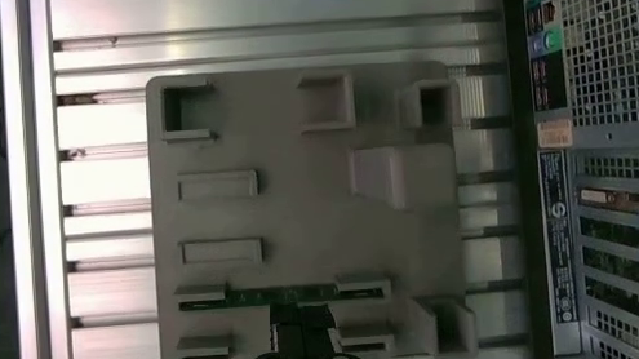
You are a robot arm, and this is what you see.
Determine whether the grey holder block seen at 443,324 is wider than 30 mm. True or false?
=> True
